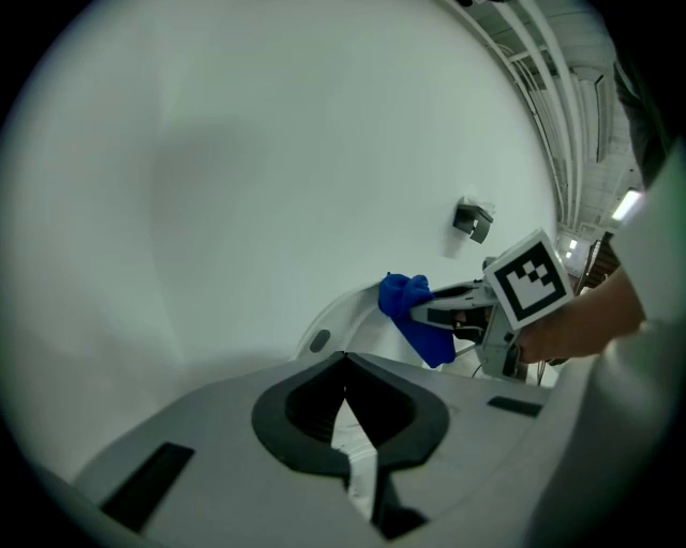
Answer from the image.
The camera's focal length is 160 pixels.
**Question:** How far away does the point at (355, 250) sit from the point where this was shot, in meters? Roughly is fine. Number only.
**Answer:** 0.50

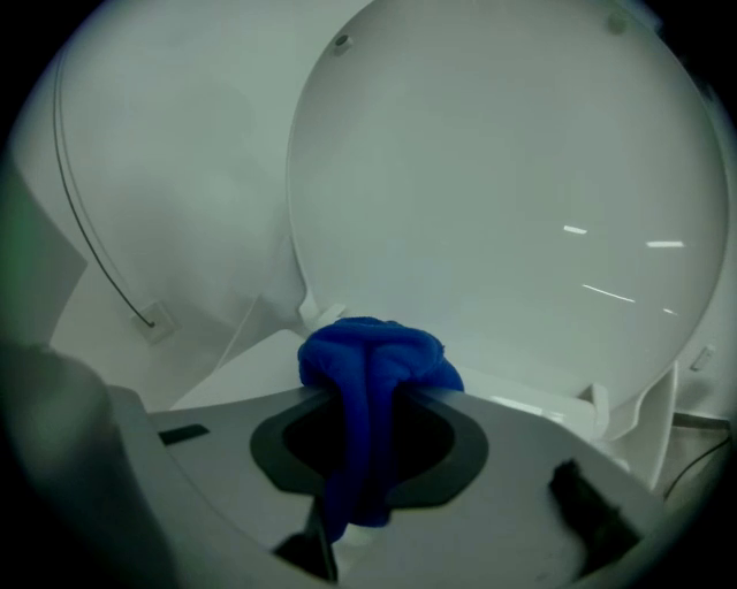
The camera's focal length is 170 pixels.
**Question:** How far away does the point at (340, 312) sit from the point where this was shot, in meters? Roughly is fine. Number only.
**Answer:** 0.17

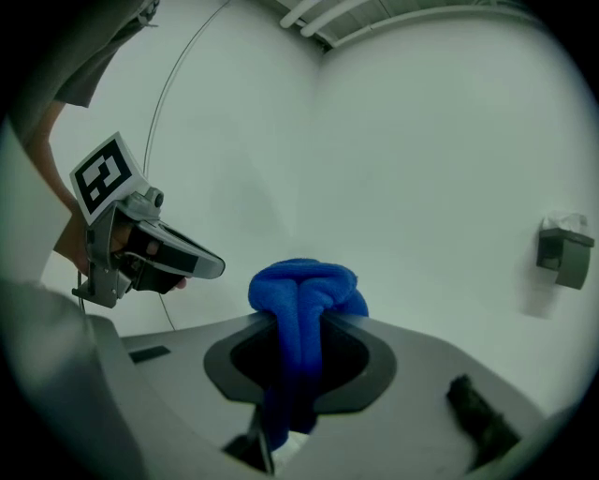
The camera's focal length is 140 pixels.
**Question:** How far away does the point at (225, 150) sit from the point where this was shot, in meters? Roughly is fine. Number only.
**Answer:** 0.48

